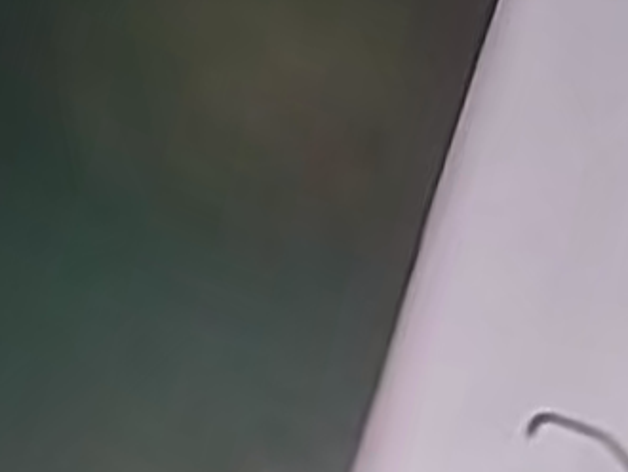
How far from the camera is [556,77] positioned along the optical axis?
541mm

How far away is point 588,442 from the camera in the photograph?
17.09 inches

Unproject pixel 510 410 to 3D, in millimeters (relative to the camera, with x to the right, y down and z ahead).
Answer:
(57, 51, 438)

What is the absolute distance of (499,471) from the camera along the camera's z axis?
42.8 cm

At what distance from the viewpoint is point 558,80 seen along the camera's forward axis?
1.770 ft

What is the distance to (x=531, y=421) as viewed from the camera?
0.437 metres

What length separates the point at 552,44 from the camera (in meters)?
0.553

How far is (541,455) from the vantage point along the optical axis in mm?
432

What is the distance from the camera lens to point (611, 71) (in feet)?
1.755

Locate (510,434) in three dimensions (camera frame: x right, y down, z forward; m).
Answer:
(0.057, 0.057, 0.434)

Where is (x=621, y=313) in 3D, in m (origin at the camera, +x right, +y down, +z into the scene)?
(0.095, 0.024, 0.464)

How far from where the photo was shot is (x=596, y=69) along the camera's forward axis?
53.7 cm
